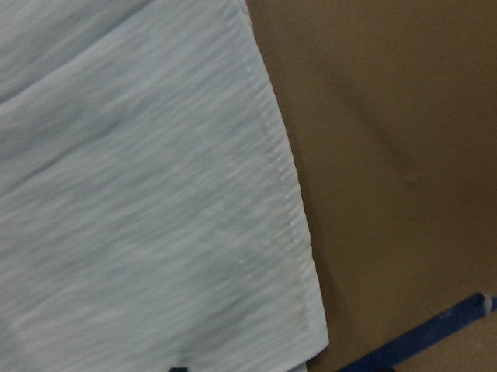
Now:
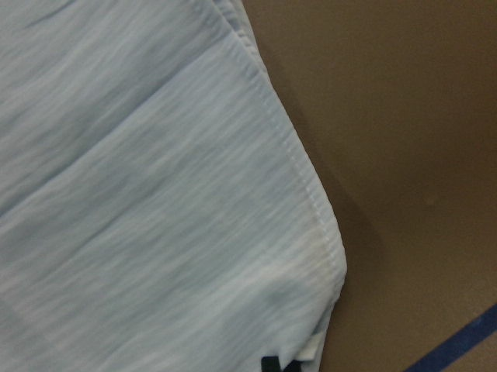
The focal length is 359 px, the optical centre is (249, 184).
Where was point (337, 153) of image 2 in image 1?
[314, 116]
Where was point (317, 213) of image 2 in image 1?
[281, 178]
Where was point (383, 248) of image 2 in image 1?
[350, 225]
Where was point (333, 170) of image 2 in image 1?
[308, 134]
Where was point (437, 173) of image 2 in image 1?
[421, 152]
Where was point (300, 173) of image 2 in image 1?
[270, 132]
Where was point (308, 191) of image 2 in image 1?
[276, 153]
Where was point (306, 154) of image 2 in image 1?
[279, 112]
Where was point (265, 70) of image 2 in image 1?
[246, 13]
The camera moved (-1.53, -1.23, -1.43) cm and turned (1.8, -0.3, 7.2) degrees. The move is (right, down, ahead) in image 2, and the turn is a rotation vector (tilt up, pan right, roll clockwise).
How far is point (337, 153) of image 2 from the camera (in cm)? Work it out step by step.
In image 1: (314, 116)
Lens distortion: small
Corrected for the turn = (314, 116) rotated by (-1.8, 0.3, -7.2) degrees = (307, 120)
Shift in y = 120 - 153 = -33 px
Pixels from centre = 120 - 184 = -64 px
Depth = (focal length * move down - pixels from centre * move ahead) / shift = (359 * (-1.23) - (-64) * (-1.43)) / (-33) = (-441.57 - 91.52) / (-33) = -533.09 / (-33) = 16.2 cm
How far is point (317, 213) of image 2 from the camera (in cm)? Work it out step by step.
In image 1: (281, 178)
Lens distortion: small
Corrected for the turn = (281, 178) rotated by (-1.8, 0.3, -7.2) degrees = (283, 185)
Shift in x = 283 - 317 = -34 px
Pixels from centre = 283 - 249 = 34 px
Depth = (focal length * move right - pixels from centre * move ahead) / shift = (359 * (-1.53) - 34 * (-1.43)) / (-34) = (-549.27 - (-48.62)) / (-34) = -500.65 / (-34) = 14.7 cm
